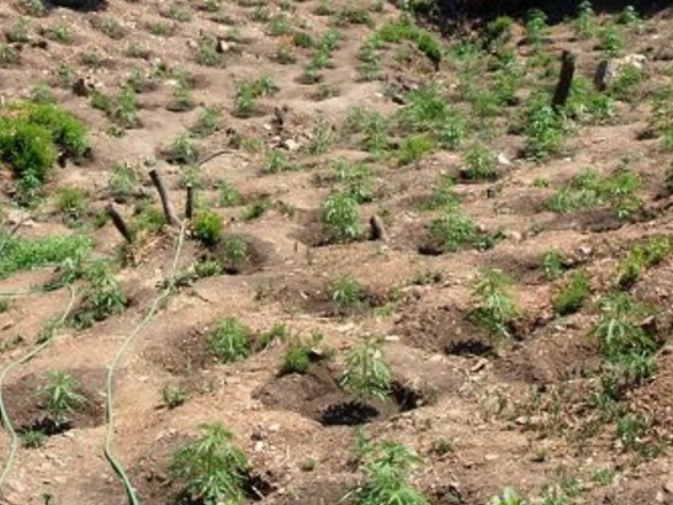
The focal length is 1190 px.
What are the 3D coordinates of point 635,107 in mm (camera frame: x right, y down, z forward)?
(4190, -2063, 17272)

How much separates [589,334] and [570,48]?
47.7ft

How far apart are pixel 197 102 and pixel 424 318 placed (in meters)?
10.2

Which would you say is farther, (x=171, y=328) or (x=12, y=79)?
(x=12, y=79)

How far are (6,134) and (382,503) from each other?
1034 cm

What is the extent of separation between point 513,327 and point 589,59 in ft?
42.7

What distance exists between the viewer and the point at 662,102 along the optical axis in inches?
655

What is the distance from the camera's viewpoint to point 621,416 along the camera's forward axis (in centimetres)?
777

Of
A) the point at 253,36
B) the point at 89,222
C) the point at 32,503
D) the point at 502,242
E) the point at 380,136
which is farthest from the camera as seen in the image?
the point at 253,36

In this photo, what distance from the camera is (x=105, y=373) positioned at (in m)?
9.44

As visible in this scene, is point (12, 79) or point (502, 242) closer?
point (502, 242)

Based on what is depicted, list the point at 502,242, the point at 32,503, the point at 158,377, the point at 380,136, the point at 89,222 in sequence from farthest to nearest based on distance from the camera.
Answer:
the point at 380,136 → the point at 89,222 → the point at 502,242 → the point at 158,377 → the point at 32,503

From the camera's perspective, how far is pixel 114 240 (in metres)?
13.4

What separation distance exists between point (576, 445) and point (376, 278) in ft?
11.6

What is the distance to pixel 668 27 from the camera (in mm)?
22593

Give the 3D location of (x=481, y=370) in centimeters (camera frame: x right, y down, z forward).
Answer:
(105, 86, 909)

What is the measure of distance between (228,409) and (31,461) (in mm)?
1447

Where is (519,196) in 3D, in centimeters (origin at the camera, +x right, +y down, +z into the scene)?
(196, -62, 1316)

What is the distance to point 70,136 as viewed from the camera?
16426 millimetres

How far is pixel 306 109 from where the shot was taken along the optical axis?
1918 centimetres

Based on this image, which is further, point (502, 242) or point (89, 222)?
point (89, 222)

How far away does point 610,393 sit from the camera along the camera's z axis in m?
8.06

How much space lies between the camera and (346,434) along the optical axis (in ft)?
27.5
